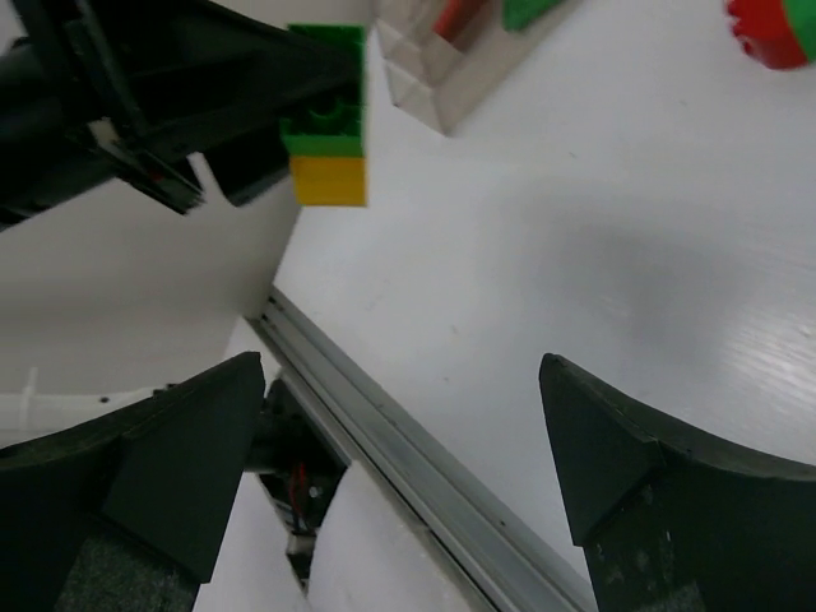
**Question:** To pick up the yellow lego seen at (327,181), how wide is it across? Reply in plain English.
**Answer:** 29 mm wide.

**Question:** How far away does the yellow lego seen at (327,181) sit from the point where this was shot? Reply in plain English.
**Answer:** Around 209 mm.

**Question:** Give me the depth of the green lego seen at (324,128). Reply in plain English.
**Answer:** Looks like 191 mm.

